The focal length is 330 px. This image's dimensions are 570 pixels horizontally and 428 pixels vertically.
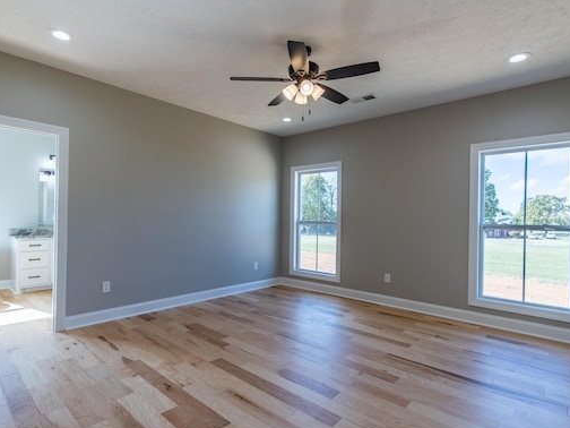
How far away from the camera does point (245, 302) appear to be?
4.69 metres

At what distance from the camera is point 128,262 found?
392cm

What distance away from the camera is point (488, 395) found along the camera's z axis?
2.44 m

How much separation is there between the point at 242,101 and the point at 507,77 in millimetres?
2931

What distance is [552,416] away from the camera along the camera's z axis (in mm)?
2232

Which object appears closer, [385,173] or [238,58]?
[238,58]

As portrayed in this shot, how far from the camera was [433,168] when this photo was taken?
174 inches

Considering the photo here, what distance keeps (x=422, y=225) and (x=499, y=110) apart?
63.3 inches

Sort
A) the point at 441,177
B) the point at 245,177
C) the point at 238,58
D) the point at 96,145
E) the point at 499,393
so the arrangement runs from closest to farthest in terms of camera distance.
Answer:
1. the point at 499,393
2. the point at 238,58
3. the point at 96,145
4. the point at 441,177
5. the point at 245,177

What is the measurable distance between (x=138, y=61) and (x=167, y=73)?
32 centimetres

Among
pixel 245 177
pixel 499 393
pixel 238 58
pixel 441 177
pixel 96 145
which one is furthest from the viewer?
pixel 245 177

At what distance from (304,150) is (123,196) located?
10.3 ft

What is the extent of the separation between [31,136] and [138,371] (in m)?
4.89

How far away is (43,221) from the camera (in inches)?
216

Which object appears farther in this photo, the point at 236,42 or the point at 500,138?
the point at 500,138

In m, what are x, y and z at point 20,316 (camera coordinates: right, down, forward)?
(-3.13, 1.21, 3.73)

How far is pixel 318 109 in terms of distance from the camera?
14.9 ft

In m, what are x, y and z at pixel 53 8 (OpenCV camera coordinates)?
(-1.71, -1.51, 2.33)

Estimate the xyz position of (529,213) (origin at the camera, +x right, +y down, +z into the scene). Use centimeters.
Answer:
(273, -1, 383)

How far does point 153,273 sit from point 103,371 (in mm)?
1711

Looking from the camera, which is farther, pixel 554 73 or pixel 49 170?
pixel 49 170

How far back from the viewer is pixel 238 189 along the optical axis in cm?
528

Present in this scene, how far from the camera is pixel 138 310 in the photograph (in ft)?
13.1
